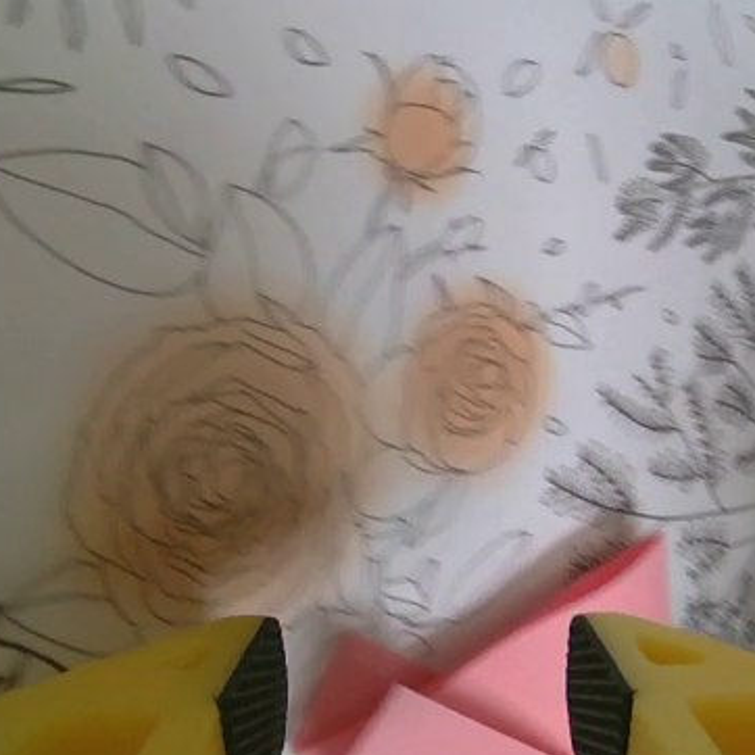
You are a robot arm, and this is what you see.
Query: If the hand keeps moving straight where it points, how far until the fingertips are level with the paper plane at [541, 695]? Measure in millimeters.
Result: 26
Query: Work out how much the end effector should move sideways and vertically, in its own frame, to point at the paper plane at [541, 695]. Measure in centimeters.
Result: right by 1.9, down by 3.8
